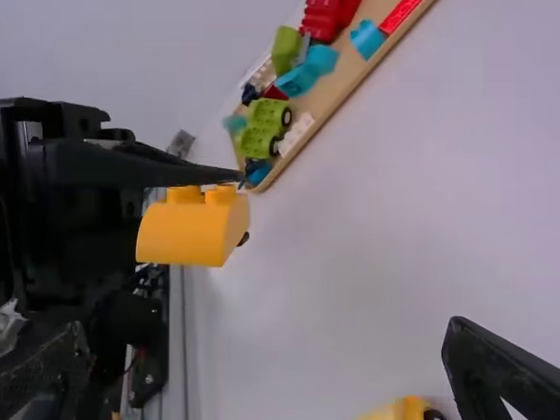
- forward reach from the gripper tips to the block at <368, 38>: 40.3 cm
- the block at <368, 38> L-R distance from jaws: right 12.2 cm
- Camera frame vertical offset sign from the tool axis for the block at <368, 38>: up
